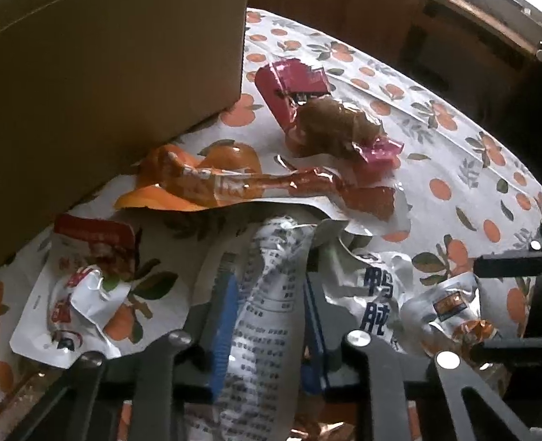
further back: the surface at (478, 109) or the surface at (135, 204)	the surface at (478, 109)
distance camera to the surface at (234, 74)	20.5 centimetres
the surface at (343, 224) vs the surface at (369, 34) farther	the surface at (369, 34)
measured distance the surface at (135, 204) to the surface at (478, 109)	141.2 centimetres
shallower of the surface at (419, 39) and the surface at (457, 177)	the surface at (457, 177)
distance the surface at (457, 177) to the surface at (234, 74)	21.3 centimetres
